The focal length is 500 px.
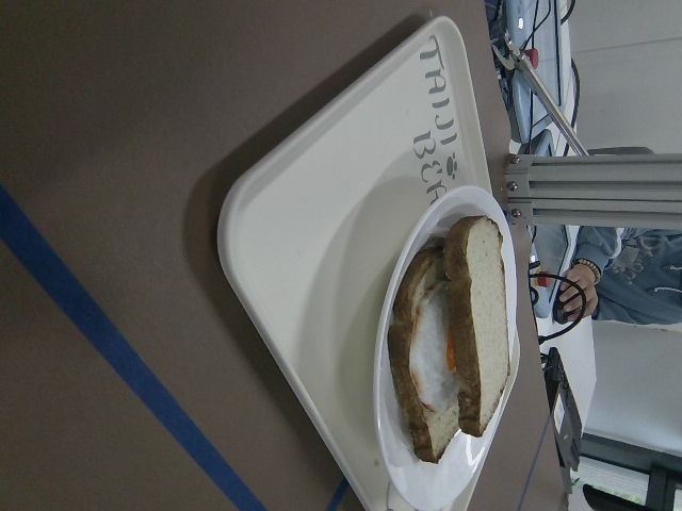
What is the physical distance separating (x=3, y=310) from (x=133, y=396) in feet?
0.185

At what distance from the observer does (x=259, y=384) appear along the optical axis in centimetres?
23.6

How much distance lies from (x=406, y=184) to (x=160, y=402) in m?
0.204

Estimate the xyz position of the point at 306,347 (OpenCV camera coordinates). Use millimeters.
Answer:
(-18, 47, 258)

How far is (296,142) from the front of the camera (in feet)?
0.820

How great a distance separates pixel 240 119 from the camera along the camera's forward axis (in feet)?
0.755

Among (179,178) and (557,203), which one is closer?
(179,178)

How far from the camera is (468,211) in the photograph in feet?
1.149

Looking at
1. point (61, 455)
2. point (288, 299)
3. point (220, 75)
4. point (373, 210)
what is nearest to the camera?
point (61, 455)

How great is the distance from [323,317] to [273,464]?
0.251ft

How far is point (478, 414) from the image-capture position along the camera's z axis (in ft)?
1.097

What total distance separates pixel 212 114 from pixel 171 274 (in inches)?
2.88

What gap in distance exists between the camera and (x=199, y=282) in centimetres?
21.3

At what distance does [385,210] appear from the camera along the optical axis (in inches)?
12.07

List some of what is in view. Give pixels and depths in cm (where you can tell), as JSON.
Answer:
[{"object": "egg slice", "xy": [425, 351]}, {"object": "bread", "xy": [483, 320]}, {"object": "plate", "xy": [391, 465], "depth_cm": 29.5}]

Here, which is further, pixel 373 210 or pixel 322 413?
pixel 373 210

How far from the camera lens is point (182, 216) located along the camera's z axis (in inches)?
8.17

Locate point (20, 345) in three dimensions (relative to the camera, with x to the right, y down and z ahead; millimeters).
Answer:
(-104, 28, 161)
